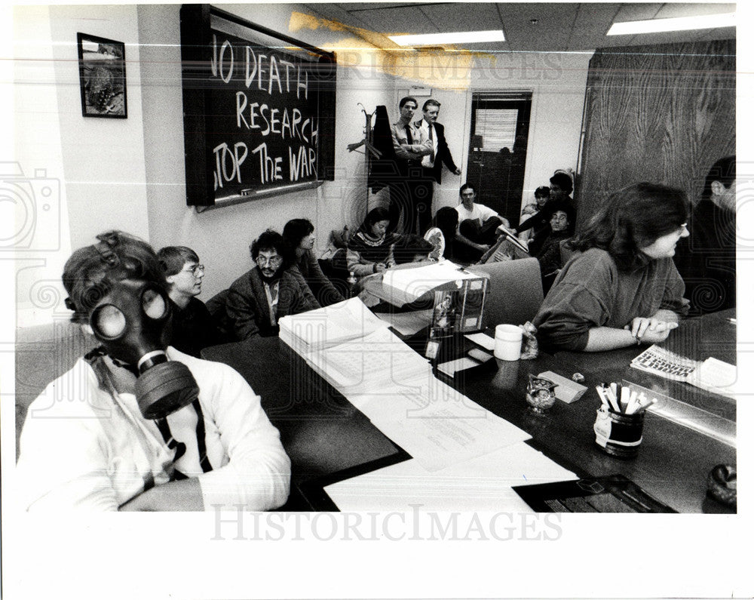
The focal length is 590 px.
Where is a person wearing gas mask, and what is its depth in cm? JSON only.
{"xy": [144, 406], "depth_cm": 124.9}
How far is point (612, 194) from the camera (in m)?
1.55
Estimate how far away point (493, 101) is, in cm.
143.4
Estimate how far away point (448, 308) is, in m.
1.63
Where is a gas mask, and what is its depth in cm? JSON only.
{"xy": [143, 346], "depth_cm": 126.2}
